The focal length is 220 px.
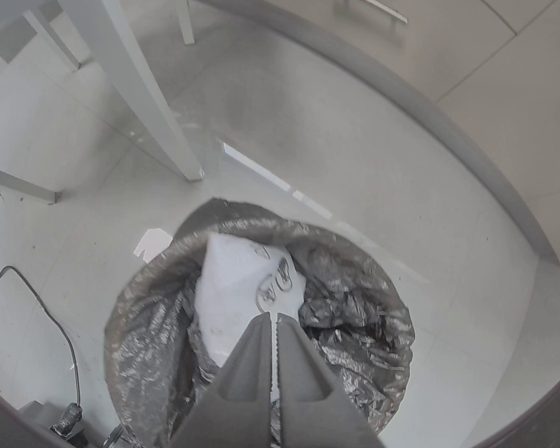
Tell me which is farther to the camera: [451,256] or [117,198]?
[451,256]

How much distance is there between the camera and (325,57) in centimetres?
47.0

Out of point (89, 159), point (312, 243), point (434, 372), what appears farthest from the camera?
point (434, 372)

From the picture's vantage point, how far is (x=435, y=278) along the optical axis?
0.444m

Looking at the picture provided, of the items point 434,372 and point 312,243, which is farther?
point 434,372

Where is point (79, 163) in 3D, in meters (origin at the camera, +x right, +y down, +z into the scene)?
(-0.418, -0.115, 0.341)

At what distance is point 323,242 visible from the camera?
0.148m

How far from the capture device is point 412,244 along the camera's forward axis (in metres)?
0.442

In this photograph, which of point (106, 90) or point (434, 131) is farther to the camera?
point (434, 131)

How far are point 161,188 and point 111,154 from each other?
14.0 cm

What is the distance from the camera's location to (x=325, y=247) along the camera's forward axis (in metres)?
0.151

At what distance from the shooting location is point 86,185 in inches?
13.43

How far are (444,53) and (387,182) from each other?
0.281m

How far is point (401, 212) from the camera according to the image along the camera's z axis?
44.5 cm

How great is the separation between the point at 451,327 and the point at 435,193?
1.101 ft

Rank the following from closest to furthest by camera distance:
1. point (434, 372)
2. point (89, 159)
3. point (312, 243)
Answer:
point (312, 243), point (89, 159), point (434, 372)

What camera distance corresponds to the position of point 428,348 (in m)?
0.427

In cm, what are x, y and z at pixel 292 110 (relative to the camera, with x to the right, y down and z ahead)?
(2.9, -24.2, 43.3)

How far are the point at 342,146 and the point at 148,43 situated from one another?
56.0 cm

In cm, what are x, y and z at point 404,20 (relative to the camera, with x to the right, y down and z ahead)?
(21.0, -32.4, 24.1)

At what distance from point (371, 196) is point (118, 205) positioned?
502 millimetres

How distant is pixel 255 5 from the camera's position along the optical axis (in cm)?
40.7

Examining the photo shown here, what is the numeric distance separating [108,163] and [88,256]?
0.612 ft
